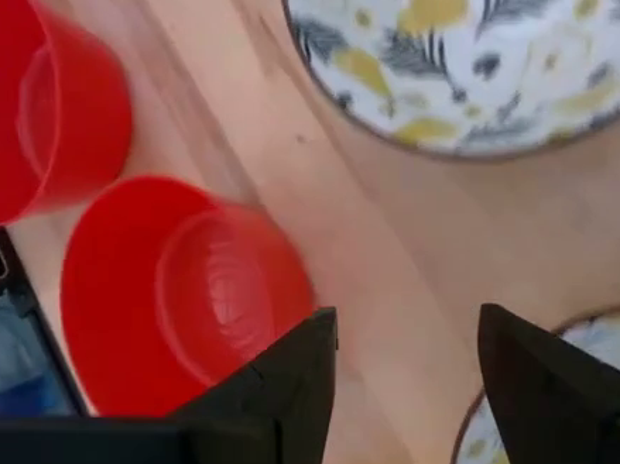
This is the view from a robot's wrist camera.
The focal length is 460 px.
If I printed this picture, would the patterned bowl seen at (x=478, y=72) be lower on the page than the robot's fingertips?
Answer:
No.
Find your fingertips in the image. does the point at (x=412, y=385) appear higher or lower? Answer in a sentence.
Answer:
The point at (x=412, y=385) is lower in the image.
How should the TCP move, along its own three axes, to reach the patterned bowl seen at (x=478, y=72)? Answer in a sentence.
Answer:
The move is 1.1 inches right, 2.2 inches up and 2.7 inches forward.
